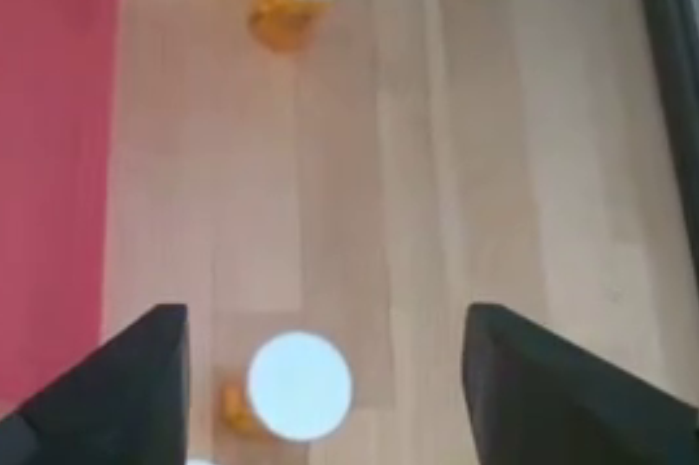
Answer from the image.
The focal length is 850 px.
The camera is separated from the white cap at pixel [297, 375] by 35.3cm.
Width-wise, the white cap at pixel [297, 375] comes in at 4.5cm.
